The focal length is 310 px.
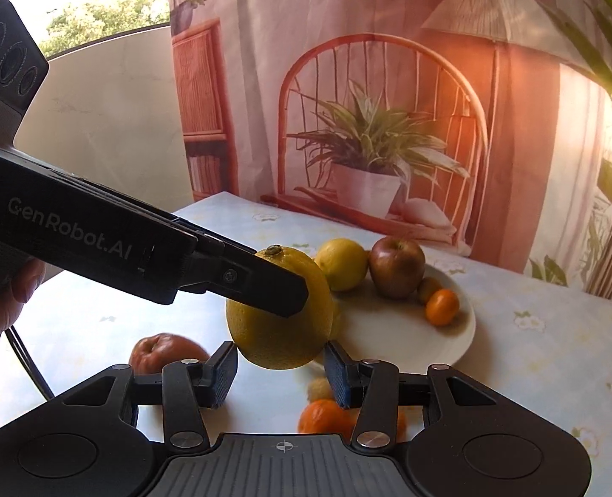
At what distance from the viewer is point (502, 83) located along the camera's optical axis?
375 mm

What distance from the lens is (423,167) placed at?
1.689ft

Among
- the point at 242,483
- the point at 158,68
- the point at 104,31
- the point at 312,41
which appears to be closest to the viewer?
the point at 242,483

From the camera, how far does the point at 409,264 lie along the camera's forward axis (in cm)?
31.0

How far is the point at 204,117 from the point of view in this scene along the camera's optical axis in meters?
0.73

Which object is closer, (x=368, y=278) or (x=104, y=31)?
(x=368, y=278)

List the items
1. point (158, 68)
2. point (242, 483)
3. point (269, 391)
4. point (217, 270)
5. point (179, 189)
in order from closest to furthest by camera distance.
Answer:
point (242, 483) < point (217, 270) < point (269, 391) < point (158, 68) < point (179, 189)

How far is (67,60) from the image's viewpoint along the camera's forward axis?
0.67 meters

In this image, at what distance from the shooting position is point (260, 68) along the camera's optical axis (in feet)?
1.94

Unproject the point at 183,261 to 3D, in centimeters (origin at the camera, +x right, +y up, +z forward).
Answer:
(-3.9, -0.4, 9.6)

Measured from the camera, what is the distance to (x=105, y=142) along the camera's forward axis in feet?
2.86

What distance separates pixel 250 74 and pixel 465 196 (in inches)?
19.46

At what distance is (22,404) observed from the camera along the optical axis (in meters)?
0.19

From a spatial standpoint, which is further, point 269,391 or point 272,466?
point 269,391

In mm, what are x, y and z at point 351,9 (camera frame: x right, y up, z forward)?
(89, 419, 439)

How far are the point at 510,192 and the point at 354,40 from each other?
367 millimetres

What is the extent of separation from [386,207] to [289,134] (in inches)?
9.92

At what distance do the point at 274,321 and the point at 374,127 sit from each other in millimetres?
500

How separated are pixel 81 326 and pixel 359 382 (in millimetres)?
370

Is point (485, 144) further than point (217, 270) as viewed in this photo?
Yes

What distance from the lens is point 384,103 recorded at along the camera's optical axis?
0.50 m

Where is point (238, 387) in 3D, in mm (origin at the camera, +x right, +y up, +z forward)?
(-56, -116, 245)

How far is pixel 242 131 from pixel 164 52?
1.696 feet
